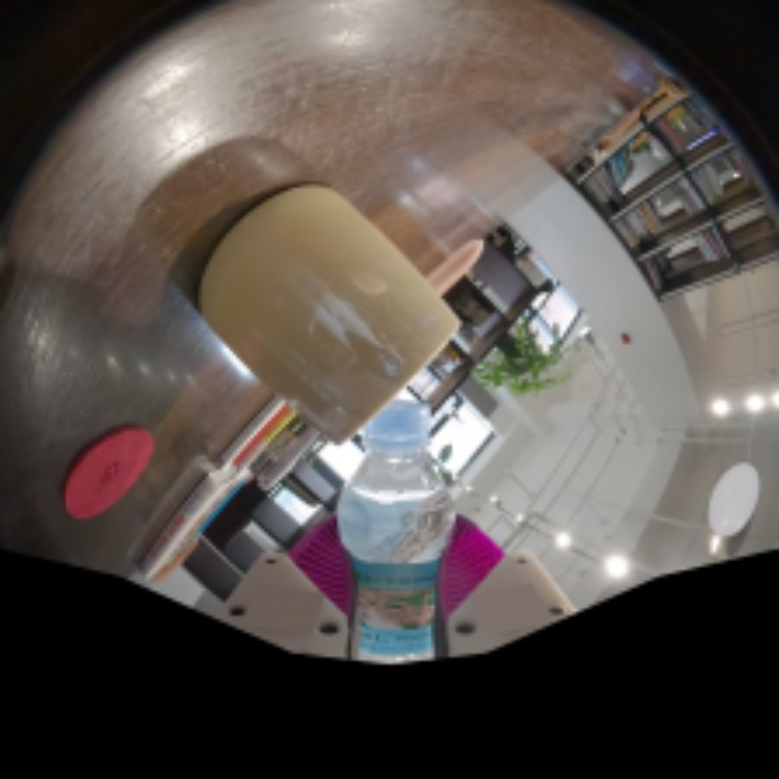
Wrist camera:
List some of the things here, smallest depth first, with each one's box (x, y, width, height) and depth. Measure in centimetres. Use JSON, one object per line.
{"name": "beige cylindrical cup", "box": [198, 184, 261, 258], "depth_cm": 9.0}
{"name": "green plant", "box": [473, 320, 97, 76], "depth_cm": 180.0}

